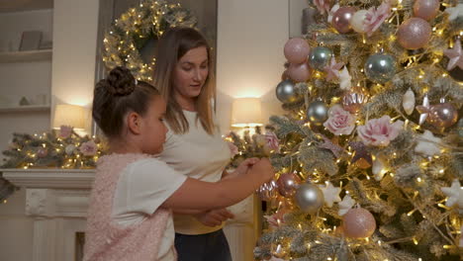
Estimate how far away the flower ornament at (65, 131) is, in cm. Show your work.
Endpoints: (58, 129), (73, 129)
Real span ≈ 9.3 cm
Span in pixels = 73 - 58 = 15 px
Focal length ≈ 420 px
Depth = focal length × real span / span in pixels = 420 × 9.3 / 15 = 260.4 cm
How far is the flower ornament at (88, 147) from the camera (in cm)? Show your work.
Endpoints: (79, 148), (97, 148)
Real span ≈ 11.8 cm
Span in pixels = 97 - 79 = 18 px
Depth = focal length × real span / span in pixels = 420 × 11.8 / 18 = 275.3 cm
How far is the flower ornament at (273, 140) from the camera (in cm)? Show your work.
Endpoints: (270, 131), (274, 152)
Real span ≈ 8.1 cm
Span in pixels = √((274 - 270)² + (152 - 131)²) = 21 px
Depth = focal length × real span / span in pixels = 420 × 8.1 / 21 = 162.0 cm
